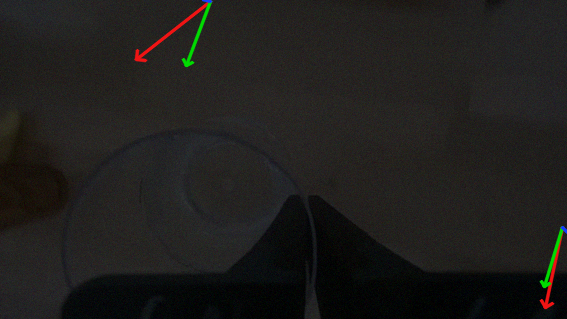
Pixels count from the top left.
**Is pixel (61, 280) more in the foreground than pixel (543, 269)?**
nope

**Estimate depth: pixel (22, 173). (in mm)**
Pixel (22, 173) sits about 320 mm away.

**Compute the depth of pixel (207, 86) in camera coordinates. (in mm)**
Close to 329 mm.

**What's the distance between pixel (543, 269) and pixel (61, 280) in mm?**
About 523 mm.

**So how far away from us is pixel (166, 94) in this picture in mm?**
It's 335 mm away.

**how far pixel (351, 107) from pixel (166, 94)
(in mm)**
Just about 205 mm.

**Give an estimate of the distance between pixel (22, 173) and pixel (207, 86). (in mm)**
roughly 221 mm

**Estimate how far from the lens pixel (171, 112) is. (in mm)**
It's about 335 mm away.

